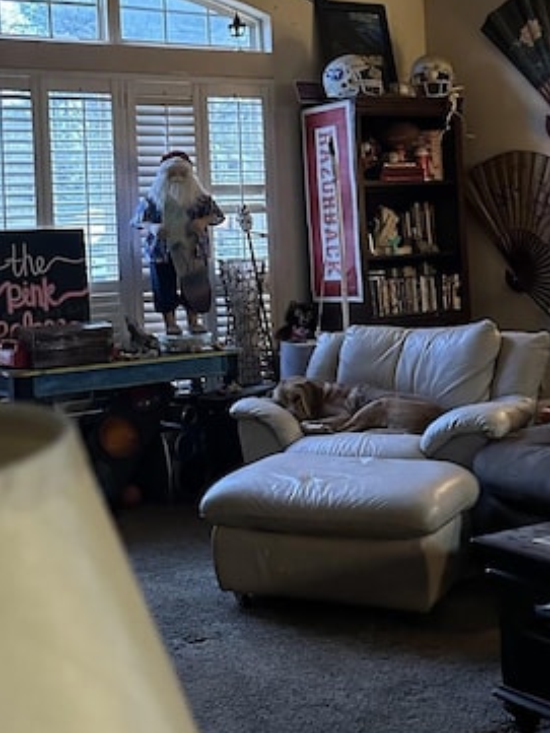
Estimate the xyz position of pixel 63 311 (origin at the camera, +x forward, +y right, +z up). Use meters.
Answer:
(5.62, -1.01, 0.27)

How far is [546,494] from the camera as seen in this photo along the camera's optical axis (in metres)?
4.00

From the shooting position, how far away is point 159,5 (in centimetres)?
600

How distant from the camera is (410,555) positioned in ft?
12.6

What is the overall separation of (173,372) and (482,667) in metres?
2.41

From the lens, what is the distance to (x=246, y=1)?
6.18 m

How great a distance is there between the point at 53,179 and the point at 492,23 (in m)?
2.54

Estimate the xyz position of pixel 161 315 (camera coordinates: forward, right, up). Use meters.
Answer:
(6.08, -0.59, 0.27)

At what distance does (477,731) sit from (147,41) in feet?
13.0

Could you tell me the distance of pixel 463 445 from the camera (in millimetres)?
4328

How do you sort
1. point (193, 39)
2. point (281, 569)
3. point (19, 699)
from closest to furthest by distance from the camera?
point (19, 699) → point (281, 569) → point (193, 39)

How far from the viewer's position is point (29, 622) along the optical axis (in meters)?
0.44

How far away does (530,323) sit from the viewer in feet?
21.0

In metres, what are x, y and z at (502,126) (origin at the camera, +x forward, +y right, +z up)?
(6.43, 1.24, 1.31)

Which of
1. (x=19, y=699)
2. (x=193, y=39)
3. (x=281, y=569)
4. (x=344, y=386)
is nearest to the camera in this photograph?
(x=19, y=699)

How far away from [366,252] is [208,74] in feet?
4.12

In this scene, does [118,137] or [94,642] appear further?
[118,137]

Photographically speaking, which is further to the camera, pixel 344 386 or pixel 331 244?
pixel 331 244

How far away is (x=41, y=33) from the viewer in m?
5.60

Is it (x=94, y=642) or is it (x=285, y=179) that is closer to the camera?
(x=94, y=642)

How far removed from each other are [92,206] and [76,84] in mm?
609

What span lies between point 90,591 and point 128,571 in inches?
2.2

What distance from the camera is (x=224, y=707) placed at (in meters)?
3.38
